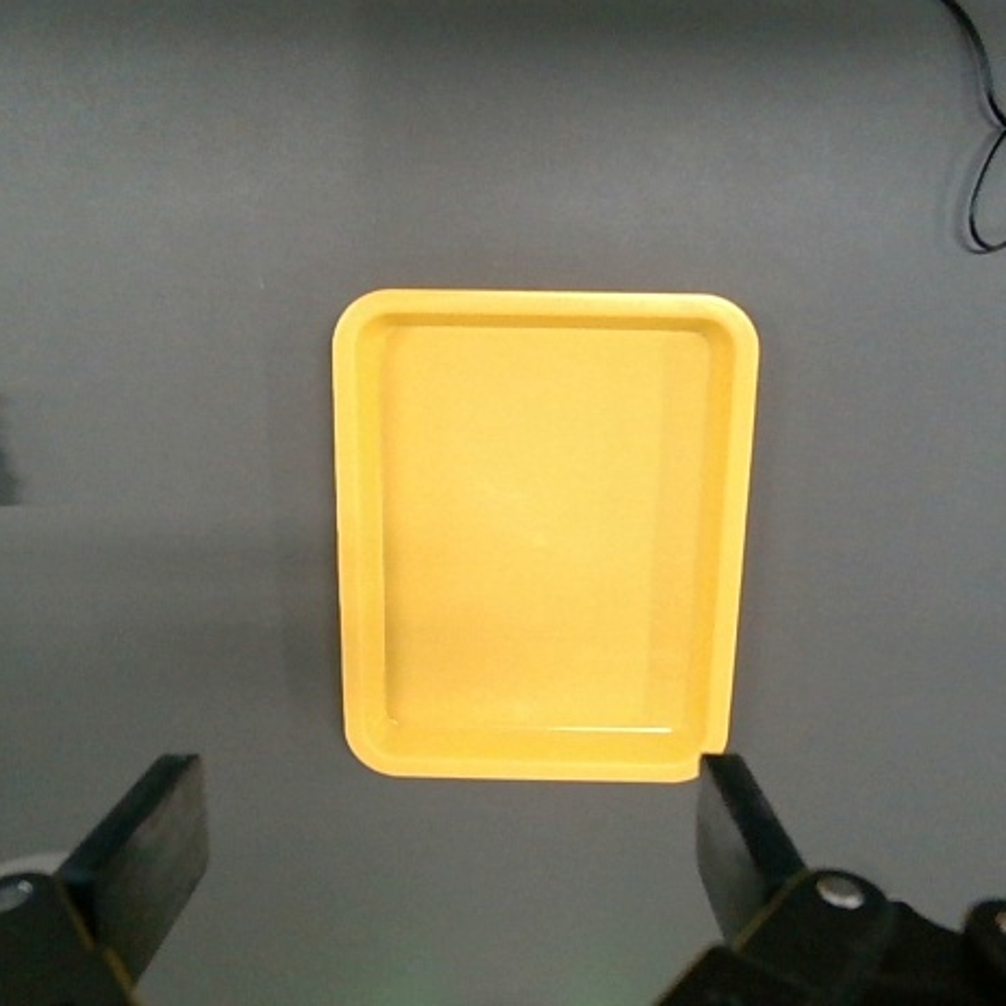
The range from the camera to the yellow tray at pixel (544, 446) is 22.1 inches.
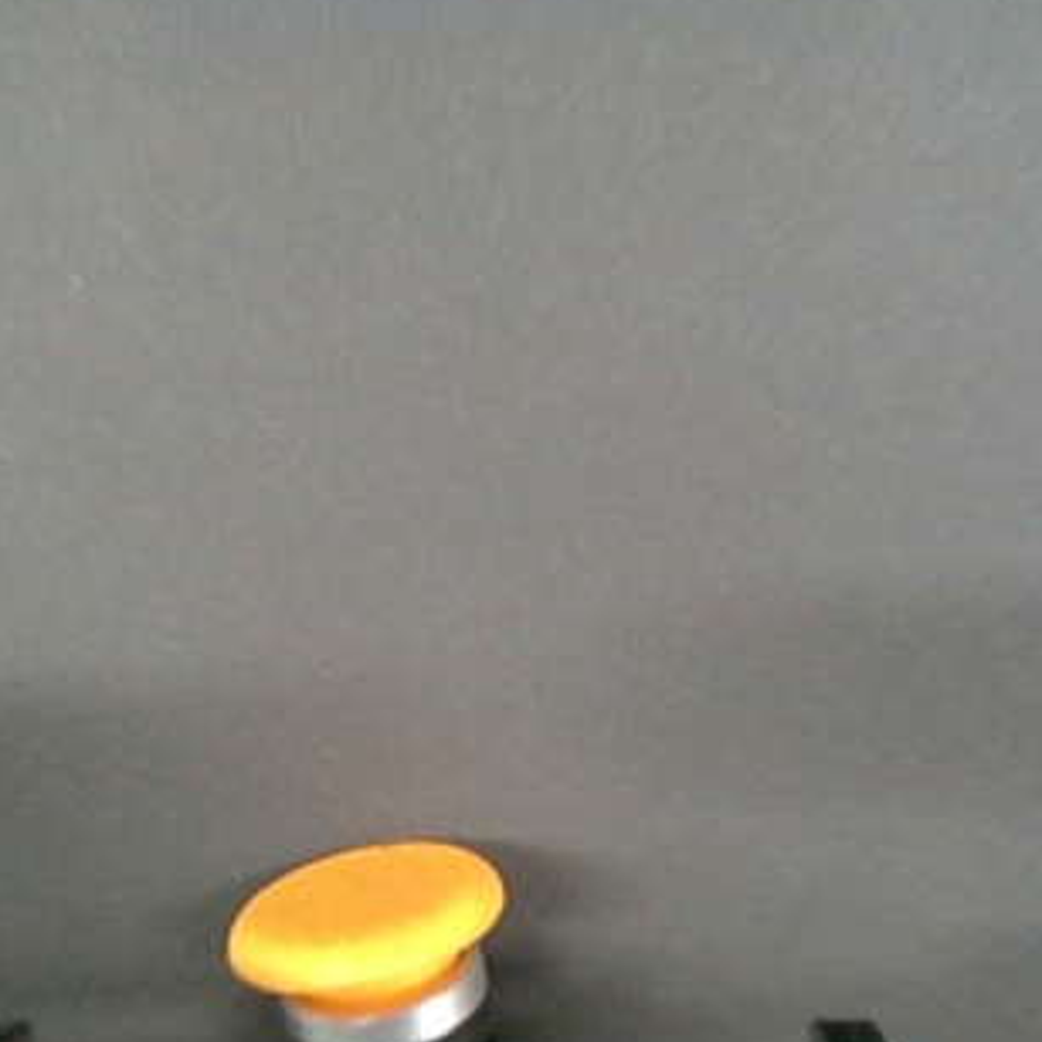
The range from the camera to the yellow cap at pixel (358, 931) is 7.1 inches.
